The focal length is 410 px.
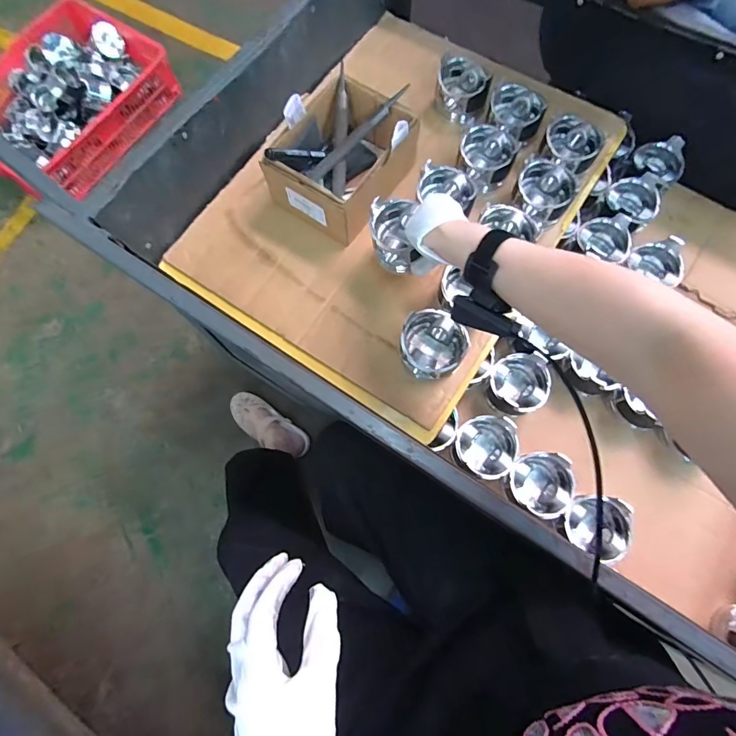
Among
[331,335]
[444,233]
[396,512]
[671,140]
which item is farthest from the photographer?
[671,140]

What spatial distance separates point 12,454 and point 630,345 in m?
1.485

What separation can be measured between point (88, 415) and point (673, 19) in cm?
145.1

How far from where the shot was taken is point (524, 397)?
62.3 centimetres

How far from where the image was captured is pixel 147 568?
1.040 metres

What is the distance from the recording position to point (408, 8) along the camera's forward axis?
78.2 cm

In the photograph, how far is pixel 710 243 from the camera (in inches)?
29.45

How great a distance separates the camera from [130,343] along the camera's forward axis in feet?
3.934

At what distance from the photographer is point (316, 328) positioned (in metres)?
0.600

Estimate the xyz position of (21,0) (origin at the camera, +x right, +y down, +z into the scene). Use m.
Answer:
(-1.334, -1.414, 1.580)

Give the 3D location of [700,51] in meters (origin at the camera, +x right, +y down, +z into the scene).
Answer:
(0.487, -0.464, 0.602)

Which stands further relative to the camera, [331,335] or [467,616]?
[331,335]

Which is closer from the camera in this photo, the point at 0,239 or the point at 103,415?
the point at 103,415

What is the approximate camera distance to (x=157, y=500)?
1059mm

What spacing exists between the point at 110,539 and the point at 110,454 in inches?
8.40

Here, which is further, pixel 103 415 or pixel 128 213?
pixel 103 415

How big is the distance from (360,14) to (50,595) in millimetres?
1472

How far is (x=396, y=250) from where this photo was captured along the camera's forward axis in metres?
0.546

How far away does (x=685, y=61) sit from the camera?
24.71 inches

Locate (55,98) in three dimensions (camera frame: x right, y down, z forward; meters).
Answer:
(-0.969, -0.837, 1.275)

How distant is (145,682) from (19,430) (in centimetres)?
76.9

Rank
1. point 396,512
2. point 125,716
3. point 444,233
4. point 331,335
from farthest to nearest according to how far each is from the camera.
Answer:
point 125,716
point 331,335
point 396,512
point 444,233

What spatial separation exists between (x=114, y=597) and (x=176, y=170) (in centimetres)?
103.1
